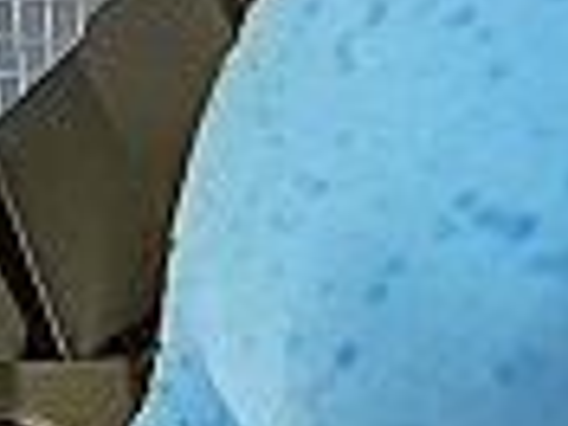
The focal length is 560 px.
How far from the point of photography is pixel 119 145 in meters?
0.47

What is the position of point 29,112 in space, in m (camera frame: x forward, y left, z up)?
(0.519, 0.241, 0.095)

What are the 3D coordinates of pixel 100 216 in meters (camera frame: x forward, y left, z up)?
(0.492, 0.164, -0.003)

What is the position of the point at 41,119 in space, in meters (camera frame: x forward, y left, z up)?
(0.512, 0.225, 0.087)

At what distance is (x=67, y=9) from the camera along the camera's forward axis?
715 millimetres

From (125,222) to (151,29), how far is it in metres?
0.17

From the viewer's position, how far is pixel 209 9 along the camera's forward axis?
0.38m

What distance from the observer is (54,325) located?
53.2 centimetres

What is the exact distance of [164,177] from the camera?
1.409 feet

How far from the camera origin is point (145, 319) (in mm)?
490

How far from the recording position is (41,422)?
11.61 inches

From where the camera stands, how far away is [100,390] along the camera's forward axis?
332 mm

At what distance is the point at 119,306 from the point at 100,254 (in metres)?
0.05

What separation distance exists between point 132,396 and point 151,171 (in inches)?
6.76

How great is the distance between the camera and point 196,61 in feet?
1.30
